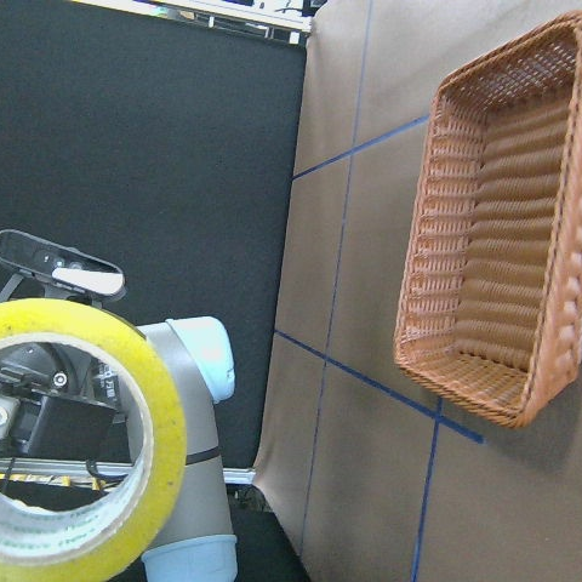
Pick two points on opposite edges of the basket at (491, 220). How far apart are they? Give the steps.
Real size ≈ 34.9 cm
Opposite edges: (474, 414), (543, 26)
Apparent size = √((543 - 474)² + (414 - 26)²) = 394 px
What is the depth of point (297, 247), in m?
1.356
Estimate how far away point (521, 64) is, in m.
0.531
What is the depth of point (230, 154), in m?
1.427
